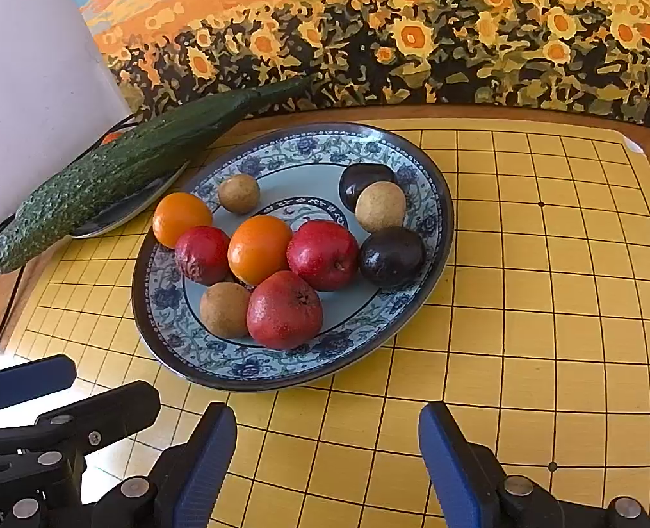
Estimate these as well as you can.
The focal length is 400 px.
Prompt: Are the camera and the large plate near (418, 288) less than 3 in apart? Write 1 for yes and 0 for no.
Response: 0

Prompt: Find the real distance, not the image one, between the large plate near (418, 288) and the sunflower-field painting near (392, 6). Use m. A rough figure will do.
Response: 0.20 m.

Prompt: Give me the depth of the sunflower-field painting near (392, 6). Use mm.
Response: 223 mm.

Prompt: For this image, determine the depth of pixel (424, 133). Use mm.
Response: 247 mm.

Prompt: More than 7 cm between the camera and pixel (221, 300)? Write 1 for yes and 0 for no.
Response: 1

